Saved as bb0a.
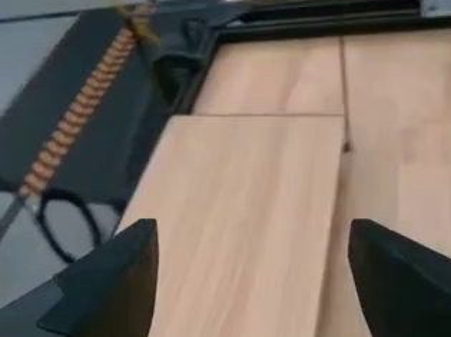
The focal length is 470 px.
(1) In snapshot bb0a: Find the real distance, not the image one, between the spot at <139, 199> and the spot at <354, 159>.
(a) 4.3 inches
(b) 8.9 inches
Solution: (b)
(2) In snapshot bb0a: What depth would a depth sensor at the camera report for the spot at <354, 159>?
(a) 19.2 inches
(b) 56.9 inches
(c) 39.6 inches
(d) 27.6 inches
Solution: (a)
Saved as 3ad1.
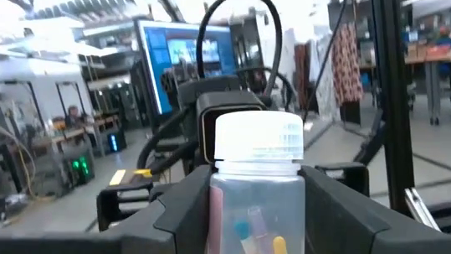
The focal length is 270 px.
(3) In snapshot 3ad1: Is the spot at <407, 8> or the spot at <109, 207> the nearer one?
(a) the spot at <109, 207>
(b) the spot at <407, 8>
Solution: (a)
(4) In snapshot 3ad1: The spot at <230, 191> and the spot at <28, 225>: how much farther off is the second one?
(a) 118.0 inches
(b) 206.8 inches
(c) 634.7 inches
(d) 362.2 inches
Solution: (a)
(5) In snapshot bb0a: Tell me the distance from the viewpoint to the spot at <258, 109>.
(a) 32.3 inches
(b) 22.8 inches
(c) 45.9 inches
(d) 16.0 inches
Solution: (b)
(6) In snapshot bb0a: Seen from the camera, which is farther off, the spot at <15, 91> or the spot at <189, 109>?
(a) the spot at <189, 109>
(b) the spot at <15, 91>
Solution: (b)
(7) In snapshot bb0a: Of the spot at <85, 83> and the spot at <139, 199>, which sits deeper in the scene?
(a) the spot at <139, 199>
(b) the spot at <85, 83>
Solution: (b)
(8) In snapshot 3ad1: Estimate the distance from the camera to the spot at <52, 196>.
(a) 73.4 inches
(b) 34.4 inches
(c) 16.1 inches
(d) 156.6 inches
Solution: (d)
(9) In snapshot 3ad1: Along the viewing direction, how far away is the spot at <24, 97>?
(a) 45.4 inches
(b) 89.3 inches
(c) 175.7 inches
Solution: (c)
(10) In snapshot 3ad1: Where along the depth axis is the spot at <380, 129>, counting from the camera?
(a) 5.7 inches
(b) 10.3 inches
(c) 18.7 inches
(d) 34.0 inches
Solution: (c)
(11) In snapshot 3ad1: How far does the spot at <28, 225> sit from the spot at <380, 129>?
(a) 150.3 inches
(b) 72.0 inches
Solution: (a)
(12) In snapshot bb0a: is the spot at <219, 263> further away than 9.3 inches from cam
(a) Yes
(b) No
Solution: (a)
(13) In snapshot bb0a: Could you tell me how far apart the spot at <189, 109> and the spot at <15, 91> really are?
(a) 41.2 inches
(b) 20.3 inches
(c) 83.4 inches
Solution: (c)
